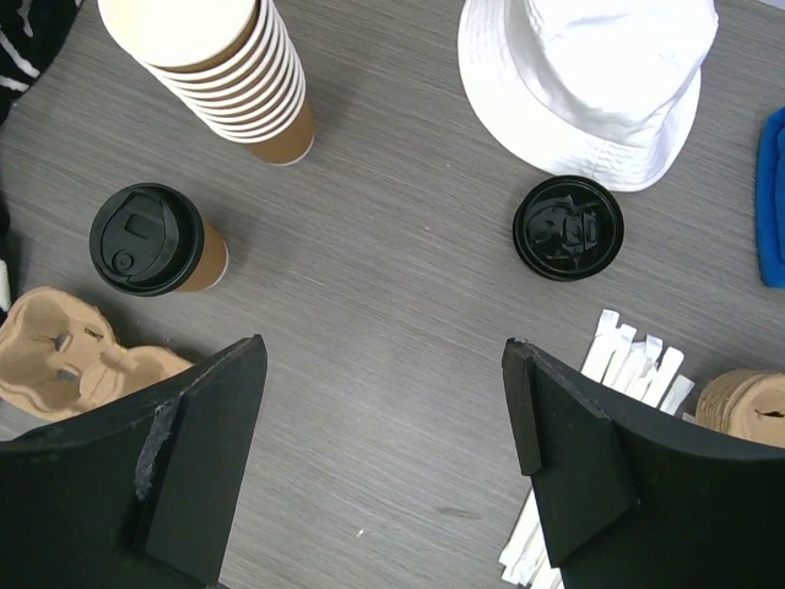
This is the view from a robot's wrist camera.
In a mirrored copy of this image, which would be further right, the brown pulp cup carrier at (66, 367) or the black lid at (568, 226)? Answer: the brown pulp cup carrier
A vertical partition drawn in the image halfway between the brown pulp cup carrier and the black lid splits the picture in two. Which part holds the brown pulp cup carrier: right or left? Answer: left
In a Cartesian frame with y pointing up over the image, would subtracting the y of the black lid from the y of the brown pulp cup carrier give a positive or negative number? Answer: negative
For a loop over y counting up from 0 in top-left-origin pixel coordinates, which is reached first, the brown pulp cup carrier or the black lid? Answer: the black lid
